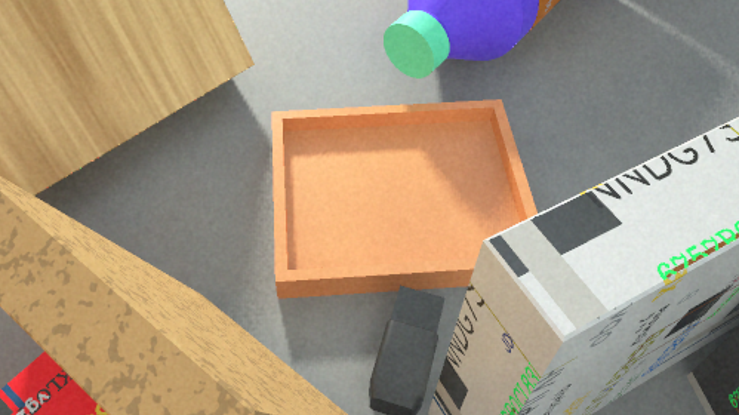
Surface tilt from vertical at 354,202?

90°

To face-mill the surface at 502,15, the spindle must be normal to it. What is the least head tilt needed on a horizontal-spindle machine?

18°

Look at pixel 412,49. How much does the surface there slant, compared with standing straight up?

0°

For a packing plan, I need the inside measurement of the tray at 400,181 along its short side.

8 centimeters

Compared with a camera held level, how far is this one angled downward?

55°

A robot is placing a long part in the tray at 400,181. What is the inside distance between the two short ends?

10 centimeters

